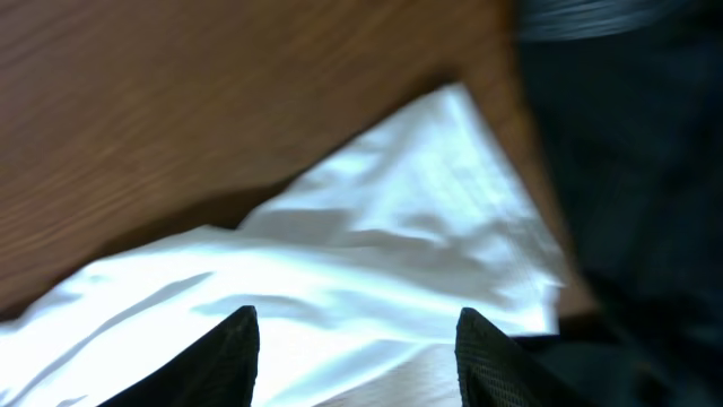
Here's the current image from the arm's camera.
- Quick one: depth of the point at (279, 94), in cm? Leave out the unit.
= 22.8
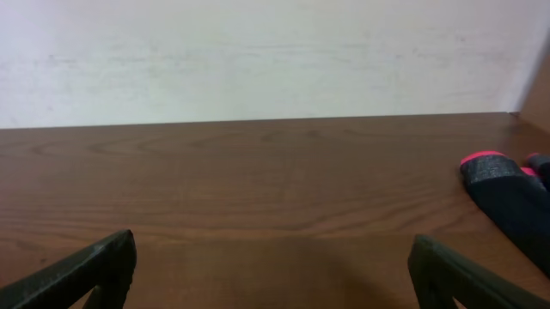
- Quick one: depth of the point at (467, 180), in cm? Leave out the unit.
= 38.1
